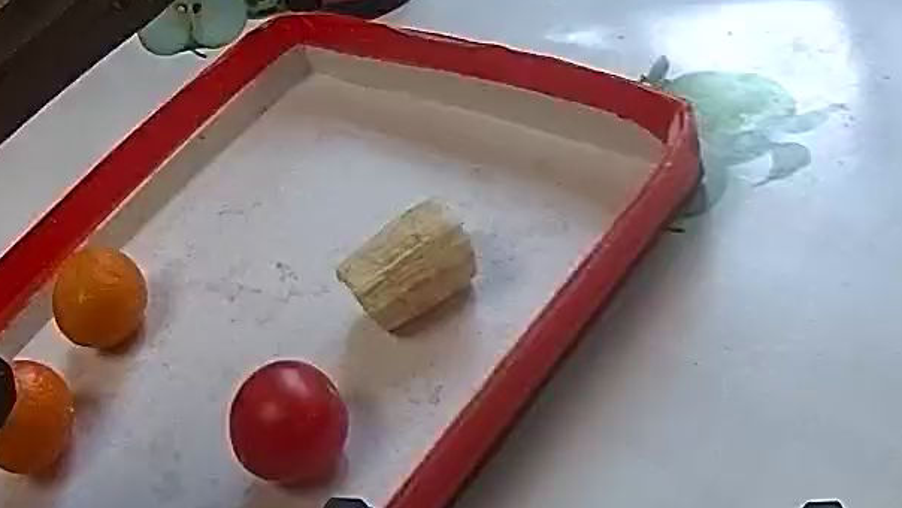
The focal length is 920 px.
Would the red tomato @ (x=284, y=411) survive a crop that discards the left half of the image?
no
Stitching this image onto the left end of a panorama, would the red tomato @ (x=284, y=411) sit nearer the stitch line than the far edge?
no
